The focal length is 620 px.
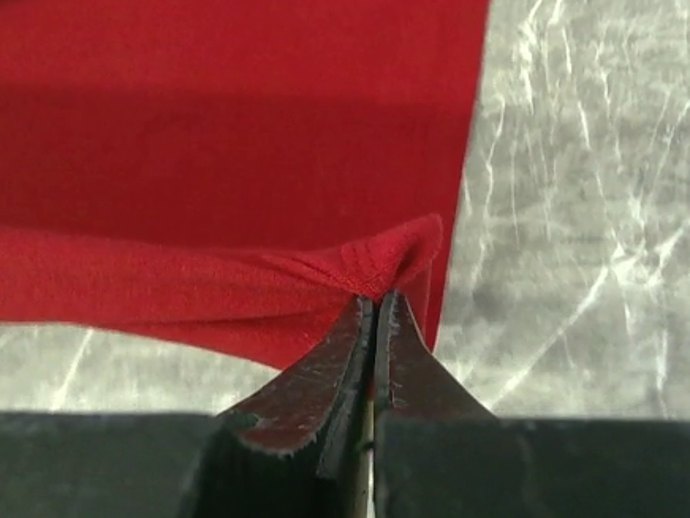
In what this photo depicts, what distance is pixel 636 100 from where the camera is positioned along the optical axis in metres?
0.33

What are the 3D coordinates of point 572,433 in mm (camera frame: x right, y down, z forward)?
(12, 9, 33)

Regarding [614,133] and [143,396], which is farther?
[143,396]

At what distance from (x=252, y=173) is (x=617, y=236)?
21.1cm

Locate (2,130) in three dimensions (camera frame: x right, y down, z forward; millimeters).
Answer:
(-208, -78, 392)

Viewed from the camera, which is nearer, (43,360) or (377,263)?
(377,263)

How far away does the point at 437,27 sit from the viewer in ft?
1.15

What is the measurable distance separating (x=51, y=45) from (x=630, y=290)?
0.37m

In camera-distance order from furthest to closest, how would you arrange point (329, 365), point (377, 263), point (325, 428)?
point (377, 263) > point (329, 365) > point (325, 428)

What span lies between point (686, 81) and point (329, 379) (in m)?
0.33

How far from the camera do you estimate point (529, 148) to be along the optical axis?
1.127 ft

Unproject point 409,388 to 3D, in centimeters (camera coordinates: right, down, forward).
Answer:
(0.9, 1.8, 8.9)

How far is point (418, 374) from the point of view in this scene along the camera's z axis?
0.309ft

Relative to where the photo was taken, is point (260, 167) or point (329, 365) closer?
point (329, 365)

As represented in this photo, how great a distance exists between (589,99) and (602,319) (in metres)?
0.12

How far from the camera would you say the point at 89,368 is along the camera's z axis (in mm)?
386

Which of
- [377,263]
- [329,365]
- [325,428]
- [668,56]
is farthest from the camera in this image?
[668,56]

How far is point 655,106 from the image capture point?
0.33 meters

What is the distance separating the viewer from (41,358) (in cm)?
39.1

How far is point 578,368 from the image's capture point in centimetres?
33.6

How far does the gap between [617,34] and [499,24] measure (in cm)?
6.8

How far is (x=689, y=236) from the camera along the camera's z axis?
1.073ft

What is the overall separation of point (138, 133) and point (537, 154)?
0.769 ft
